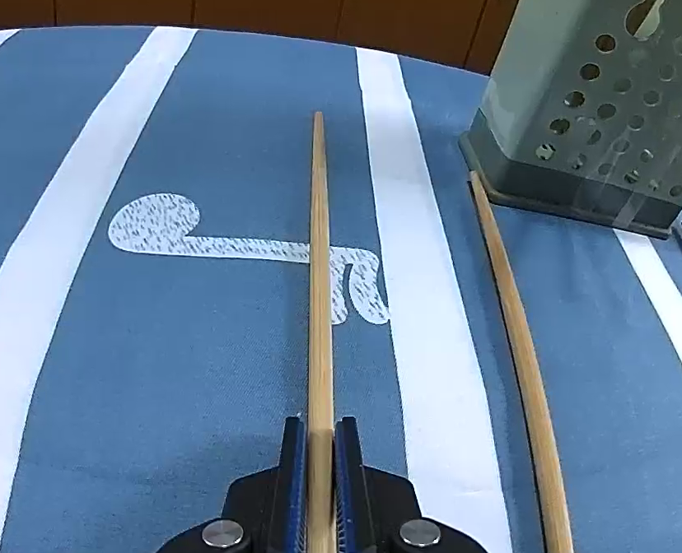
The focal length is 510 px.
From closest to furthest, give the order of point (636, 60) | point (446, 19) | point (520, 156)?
point (636, 60) → point (520, 156) → point (446, 19)

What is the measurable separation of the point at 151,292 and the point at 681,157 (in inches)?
9.50

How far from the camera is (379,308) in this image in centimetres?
16.4

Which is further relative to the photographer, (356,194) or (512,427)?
(356,194)

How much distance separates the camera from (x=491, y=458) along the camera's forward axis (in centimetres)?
13.4

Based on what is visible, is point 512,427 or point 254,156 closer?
point 512,427

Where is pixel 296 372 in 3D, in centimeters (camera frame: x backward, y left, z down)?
(-14.1, 1.3, 2.7)

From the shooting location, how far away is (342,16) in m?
1.195

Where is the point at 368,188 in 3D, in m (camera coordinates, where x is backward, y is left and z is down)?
(-0.209, -0.011, -0.037)

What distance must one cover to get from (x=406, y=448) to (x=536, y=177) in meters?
0.142

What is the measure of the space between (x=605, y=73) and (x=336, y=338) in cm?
14.9

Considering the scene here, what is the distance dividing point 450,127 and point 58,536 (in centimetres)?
25.2

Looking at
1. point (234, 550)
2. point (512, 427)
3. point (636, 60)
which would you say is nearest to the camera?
point (234, 550)

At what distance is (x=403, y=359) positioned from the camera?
0.152m

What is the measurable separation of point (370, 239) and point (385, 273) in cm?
1.7

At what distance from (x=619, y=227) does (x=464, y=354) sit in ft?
0.466

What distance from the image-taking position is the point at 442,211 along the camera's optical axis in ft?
0.684

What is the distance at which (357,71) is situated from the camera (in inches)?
11.31

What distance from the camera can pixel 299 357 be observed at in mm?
145

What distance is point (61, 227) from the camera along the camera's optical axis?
15.9 cm

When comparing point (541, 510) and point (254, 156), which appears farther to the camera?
point (254, 156)

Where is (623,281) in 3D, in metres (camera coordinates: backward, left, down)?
(-0.207, -0.129, 0.000)

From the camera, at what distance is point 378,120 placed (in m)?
0.250
